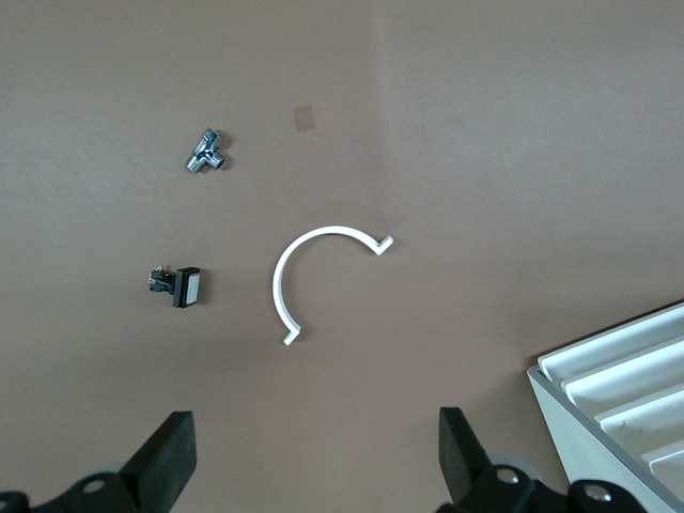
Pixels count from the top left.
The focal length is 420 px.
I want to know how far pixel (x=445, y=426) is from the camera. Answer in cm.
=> The camera is 14.0 centimetres from pixel (x=445, y=426).
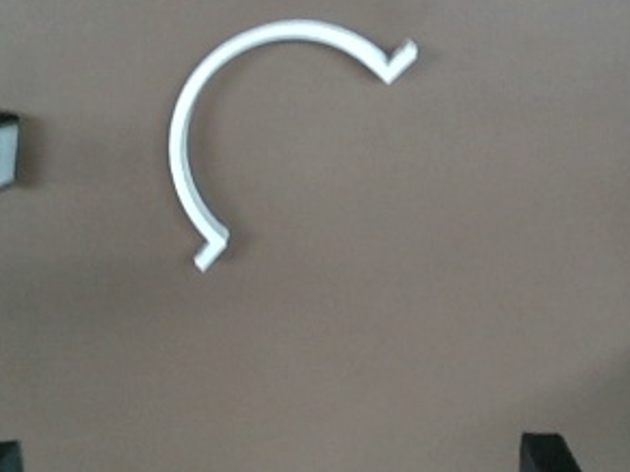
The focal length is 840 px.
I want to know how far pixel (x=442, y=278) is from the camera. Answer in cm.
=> The camera is 57.4 centimetres from pixel (x=442, y=278).
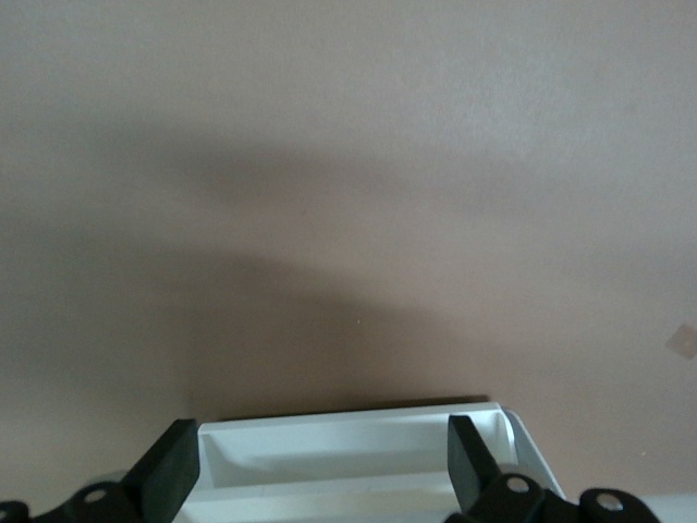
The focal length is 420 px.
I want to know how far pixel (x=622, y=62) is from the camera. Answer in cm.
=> The camera is 27.8 centimetres from pixel (x=622, y=62).
